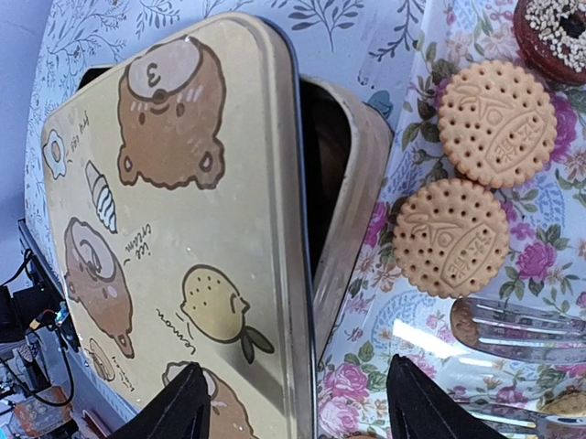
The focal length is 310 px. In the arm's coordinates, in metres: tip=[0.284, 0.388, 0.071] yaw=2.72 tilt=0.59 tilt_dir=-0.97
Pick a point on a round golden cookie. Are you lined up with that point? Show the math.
Round golden cookie: pixel (497, 123)
Spot straight below the gripper: (298, 377)
Gap right in the picture ≈ 0.058 m
Gap up in the picture ≈ 0.083 m
Picture right, in the arm's axes = (cos(yaw), sin(yaw)) = (cos(2.72), sin(2.72)) = (-0.912, 0.409)
Picture up, in the arm's axes = (-sin(yaw), cos(yaw)) = (-0.409, -0.912)
Move = gap right × picture right + gap up × picture up = 0.058 × (-0.912, 0.409) + 0.083 × (-0.409, -0.912) = (-0.087, -0.052) m
New position = tip + move = (0.284, 0.388) + (-0.087, -0.052) = (0.197, 0.336) m
Length of the move = √((-0.087)² + (-0.052)²) = 0.101 m
Lined up (within 0.02 m)? 0.101 ≥ 0.02, so no
